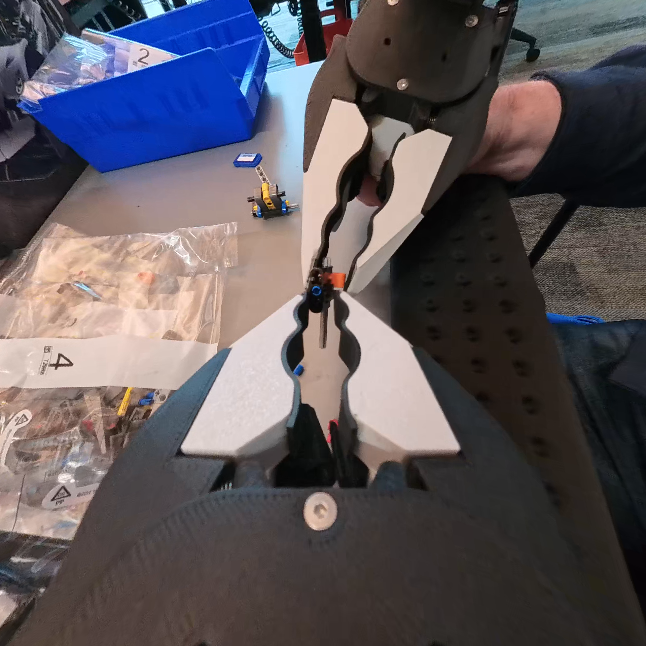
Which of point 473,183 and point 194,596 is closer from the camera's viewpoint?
point 194,596

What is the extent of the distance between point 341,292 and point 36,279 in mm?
308

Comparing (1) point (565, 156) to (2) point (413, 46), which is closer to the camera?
(2) point (413, 46)

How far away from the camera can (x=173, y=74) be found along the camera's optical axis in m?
0.316

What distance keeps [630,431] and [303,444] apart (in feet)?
0.955

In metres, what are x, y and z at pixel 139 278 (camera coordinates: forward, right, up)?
(0.261, -0.177, 0.043)

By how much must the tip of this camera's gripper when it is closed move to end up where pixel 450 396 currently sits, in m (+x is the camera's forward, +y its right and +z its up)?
(-0.075, 0.036, -0.036)

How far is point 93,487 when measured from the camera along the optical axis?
6.12 inches

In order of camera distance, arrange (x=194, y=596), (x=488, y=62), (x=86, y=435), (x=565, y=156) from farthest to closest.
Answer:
(x=565, y=156) → (x=86, y=435) → (x=488, y=62) → (x=194, y=596)

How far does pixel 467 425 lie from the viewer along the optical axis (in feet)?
0.224

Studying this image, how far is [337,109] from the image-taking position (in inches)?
5.72

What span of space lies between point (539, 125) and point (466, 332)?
0.560ft

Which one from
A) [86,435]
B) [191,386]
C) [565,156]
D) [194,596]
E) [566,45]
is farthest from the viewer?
[566,45]

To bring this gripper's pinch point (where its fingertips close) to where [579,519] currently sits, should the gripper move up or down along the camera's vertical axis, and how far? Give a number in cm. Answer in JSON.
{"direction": "down", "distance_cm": 10.8}

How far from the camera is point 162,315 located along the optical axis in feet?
0.849

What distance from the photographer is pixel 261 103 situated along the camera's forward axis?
0.438 m

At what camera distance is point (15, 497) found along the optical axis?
0.188m

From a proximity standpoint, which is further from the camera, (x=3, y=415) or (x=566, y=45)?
(x=566, y=45)

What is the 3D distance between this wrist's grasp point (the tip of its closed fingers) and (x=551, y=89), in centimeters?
23.1

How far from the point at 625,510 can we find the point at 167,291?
461 millimetres

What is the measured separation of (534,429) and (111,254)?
0.362 m

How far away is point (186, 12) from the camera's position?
41.3cm

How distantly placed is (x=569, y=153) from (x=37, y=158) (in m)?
0.651

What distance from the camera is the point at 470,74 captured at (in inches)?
5.23

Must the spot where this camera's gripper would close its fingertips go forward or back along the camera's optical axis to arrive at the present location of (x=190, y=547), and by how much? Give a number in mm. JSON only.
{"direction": "back", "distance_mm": 107}

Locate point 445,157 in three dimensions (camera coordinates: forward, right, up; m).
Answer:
(0.139, 0.063, 0.085)

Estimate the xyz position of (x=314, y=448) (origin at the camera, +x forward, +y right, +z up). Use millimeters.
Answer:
(169, -6, -78)
